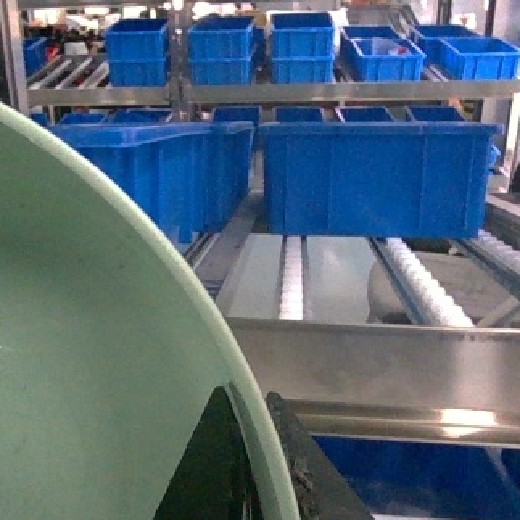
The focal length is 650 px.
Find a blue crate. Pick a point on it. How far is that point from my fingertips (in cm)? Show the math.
Where the fingertips would meet: pixel (244, 409), depth ≈ 10.1 cm
Blue crate: pixel (409, 181), depth ≈ 96.4 cm
Forward = object depth - fingertip depth = 96.4 - 10.1 = 86.3 cm
Right of the fingertips ≈ 32.4 cm
Down from the fingertips ≈ -14.7 cm
Distance = sqrt(forward^2 + right^2 + down^2) = sqrt(86.3^2 + 32.4^2 + (-14.7)^2) = 93.3 cm
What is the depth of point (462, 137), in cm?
93.6
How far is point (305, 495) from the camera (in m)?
0.075
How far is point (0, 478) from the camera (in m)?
0.115
